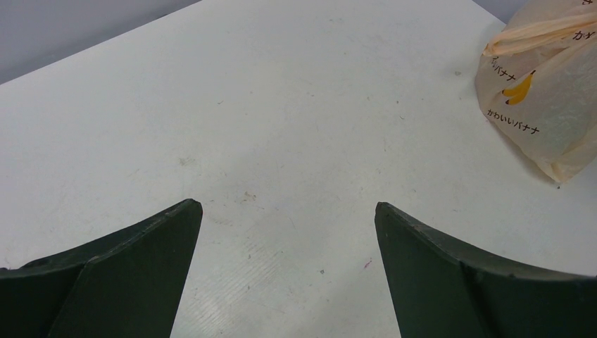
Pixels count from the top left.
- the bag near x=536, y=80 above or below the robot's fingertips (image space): above
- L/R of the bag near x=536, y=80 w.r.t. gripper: right
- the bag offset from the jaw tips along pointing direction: 27 cm
